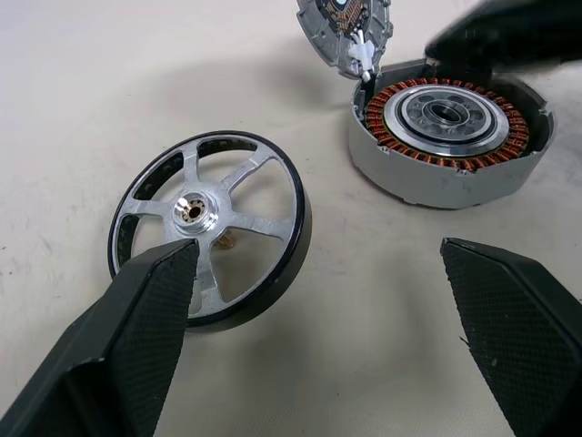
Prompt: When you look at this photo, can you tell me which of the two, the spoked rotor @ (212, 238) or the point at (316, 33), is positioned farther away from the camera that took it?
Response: the point at (316, 33)

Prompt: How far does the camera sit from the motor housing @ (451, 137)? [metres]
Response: approximately 0.157m

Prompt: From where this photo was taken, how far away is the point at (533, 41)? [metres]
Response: approximately 0.128m

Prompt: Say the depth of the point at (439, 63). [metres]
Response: approximately 0.164m

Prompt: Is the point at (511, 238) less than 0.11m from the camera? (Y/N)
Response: N

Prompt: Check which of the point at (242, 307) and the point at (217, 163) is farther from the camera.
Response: the point at (217, 163)

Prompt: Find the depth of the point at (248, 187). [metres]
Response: approximately 0.174m

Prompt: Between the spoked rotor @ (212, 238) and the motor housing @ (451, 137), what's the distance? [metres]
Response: approximately 0.111m

